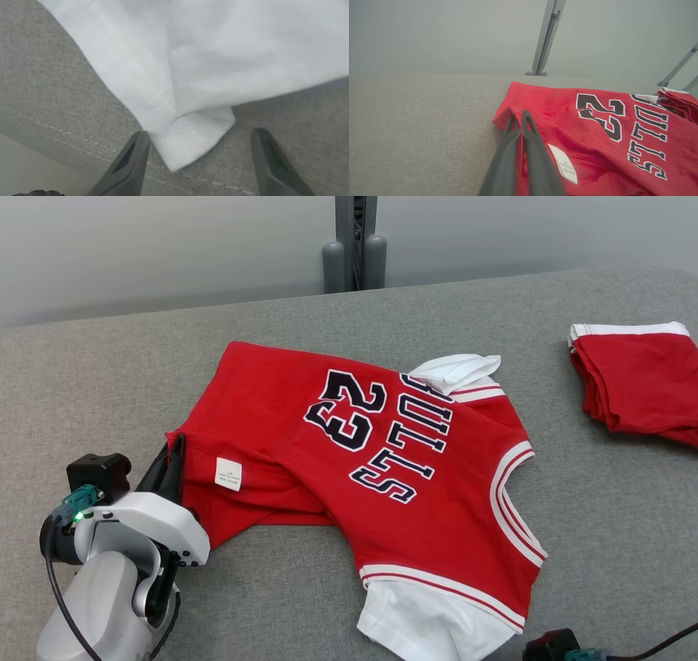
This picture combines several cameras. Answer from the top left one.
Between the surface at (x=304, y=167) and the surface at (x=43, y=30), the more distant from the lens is the surface at (x=43, y=30).
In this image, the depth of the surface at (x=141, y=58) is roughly 104 millimeters.
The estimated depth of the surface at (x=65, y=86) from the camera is 136 millimeters.
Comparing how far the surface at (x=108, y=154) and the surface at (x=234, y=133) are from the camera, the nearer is the surface at (x=234, y=133).
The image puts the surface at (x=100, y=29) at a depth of 111 millimeters.
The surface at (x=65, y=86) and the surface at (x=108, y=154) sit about 43 millimeters from each other.
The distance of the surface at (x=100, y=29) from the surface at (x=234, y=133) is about 70 millimeters.
